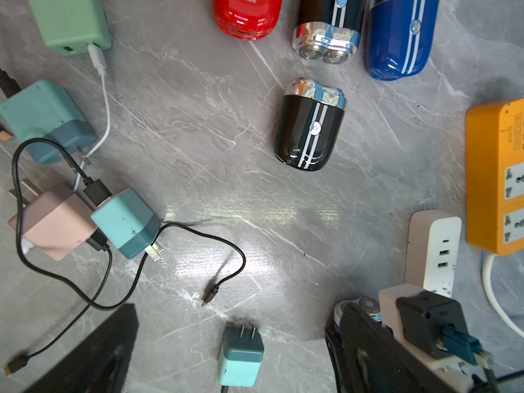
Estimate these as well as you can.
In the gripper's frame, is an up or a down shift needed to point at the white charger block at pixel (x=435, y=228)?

Go down.

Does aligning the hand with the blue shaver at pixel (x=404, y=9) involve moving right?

Yes.

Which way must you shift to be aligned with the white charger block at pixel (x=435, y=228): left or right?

right

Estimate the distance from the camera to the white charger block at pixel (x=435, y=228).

Close to 24.0 centimetres.

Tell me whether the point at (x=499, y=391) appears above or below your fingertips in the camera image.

In the camera image, the point at (x=499, y=391) is below the fingertips.

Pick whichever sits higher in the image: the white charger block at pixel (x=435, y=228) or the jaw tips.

The white charger block at pixel (x=435, y=228) is higher in the image.

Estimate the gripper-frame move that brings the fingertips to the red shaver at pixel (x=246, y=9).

Shift 0.5 centimetres right, 12.3 centimetres up and 14.5 centimetres forward.

